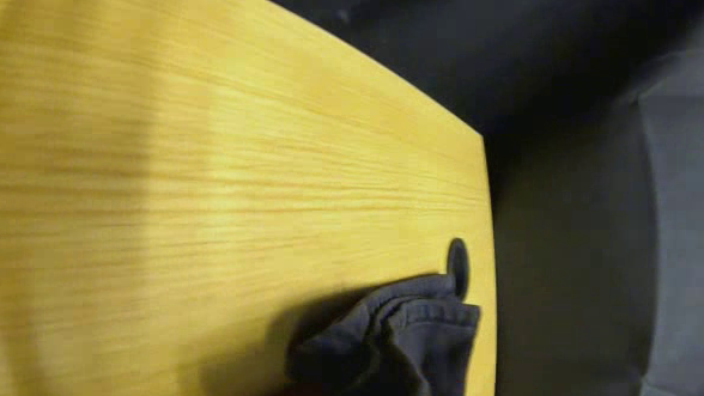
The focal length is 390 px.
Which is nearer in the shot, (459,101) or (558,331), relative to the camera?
(558,331)

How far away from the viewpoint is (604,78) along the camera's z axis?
0.331 meters

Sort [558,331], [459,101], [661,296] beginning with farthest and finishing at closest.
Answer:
1. [459,101]
2. [558,331]
3. [661,296]

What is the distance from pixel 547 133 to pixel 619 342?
0.271 meters

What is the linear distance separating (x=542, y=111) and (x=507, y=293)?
0.784 feet

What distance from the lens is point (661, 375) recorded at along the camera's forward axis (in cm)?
26.8

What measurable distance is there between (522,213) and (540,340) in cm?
16.7

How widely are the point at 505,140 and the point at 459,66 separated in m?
0.123

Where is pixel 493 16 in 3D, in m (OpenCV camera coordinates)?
(0.167, -0.251, 0.390)

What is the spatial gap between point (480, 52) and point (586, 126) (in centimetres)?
16.2

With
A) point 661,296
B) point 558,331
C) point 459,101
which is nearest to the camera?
point 661,296

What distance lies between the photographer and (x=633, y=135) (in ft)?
1.023

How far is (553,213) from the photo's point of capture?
0.371 metres

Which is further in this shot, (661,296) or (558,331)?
(558,331)

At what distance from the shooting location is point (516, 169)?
40.1 centimetres

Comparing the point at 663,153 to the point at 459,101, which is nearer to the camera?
the point at 663,153

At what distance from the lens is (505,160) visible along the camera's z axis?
0.410 m

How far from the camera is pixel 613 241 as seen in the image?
32.4 cm

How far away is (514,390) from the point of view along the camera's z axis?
38.1 centimetres

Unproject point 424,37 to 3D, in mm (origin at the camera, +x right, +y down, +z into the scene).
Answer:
(90, -233, 443)

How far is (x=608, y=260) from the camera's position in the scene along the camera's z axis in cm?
32.6

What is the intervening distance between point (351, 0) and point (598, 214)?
409mm

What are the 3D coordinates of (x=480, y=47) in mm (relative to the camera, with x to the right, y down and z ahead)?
(154, -211, 415)
